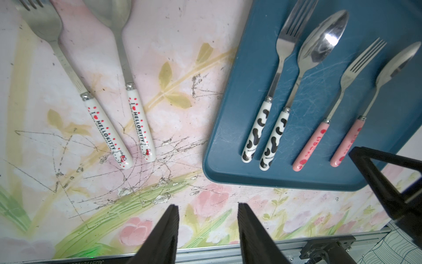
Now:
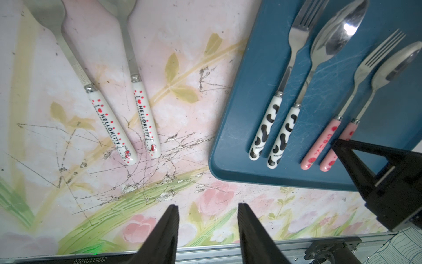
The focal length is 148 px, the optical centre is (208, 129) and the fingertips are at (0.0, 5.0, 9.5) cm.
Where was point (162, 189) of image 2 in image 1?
[158, 192]
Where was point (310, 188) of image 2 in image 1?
[303, 188]
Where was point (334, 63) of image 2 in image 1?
[321, 70]
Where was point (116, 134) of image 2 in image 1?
[111, 140]
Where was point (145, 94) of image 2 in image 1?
[140, 101]
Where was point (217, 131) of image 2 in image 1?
[210, 135]
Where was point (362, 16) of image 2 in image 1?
[343, 26]
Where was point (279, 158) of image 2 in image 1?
[270, 160]
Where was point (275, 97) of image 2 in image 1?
[265, 102]
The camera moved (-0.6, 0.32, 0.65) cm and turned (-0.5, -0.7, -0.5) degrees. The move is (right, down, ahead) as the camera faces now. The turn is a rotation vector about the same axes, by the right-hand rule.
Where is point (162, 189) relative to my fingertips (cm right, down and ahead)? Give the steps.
In image 1: (158, 192)
Lens distortion: small
Corrected for the turn = (158, 192) rotated by (0.5, 0.7, 0.5) degrees = (160, 190)
Shift in x = 160 - 162 = -2 px, too small to triangulate
Estimated depth ≈ 21.0 cm
Right of the camera ≈ -6.6 cm
Down from the camera ≈ 8.0 cm
Offset = (right, down, depth) - fingertips = (-6.6, 8.0, 21.0) - (0.0, 5.0, 9.5) = (-6.6, 3.0, 11.5) cm
Between the fingers? no
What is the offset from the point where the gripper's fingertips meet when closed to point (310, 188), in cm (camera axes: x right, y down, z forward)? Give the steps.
In image 1: (303, 188)
Lens distortion: small
Corrected for the turn = (303, 188) rotated by (0.5, 0.7, 0.5) degrees = (305, 188)
Shift in x = 305 - 310 = -5 px, too small to triangulate
Estimated depth ≈ 26.5 cm
Right of the camera ≈ 18.2 cm
Down from the camera ≈ 9.8 cm
Offset = (right, down, depth) - fingertips = (18.2, 9.8, 26.5) - (0.0, 5.0, 9.5) = (18.2, 4.8, 17.0) cm
Between the fingers? no
